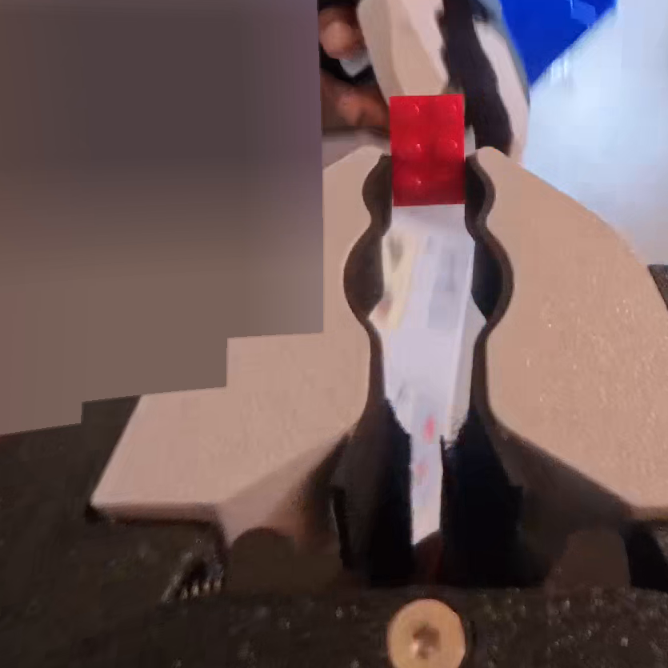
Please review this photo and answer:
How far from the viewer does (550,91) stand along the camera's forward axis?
461 mm

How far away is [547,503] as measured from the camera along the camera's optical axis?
7.2 cm

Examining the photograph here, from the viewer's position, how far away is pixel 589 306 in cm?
8.5

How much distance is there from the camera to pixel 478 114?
0.738 ft

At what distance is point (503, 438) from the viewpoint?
7.3 cm

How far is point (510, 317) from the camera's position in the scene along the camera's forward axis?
0.279 feet

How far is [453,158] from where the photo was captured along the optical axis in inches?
5.18

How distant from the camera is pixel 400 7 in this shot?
0.191 m

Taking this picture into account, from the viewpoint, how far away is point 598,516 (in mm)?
66

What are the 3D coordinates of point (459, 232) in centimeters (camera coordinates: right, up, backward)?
(8.1, 6.7, -39.7)
